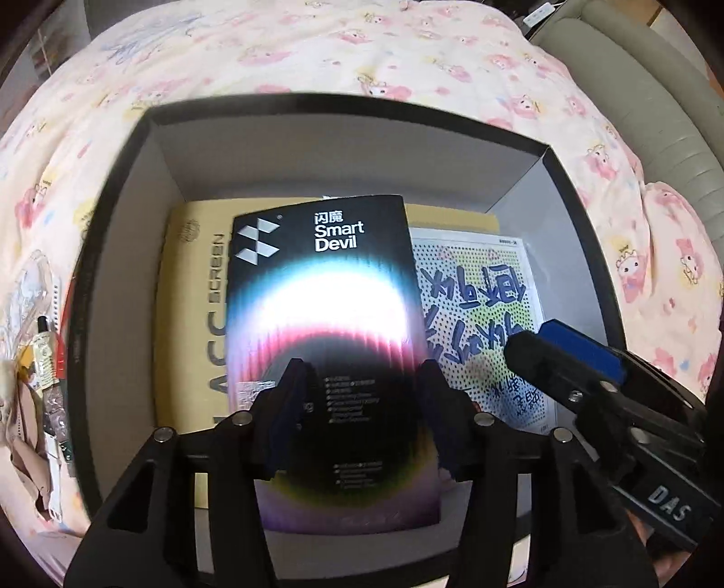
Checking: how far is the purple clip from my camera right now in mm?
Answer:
not in view
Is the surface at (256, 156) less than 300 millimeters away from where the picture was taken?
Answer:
yes
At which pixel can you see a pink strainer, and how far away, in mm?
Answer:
pink strainer not found
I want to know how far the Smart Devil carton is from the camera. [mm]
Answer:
136
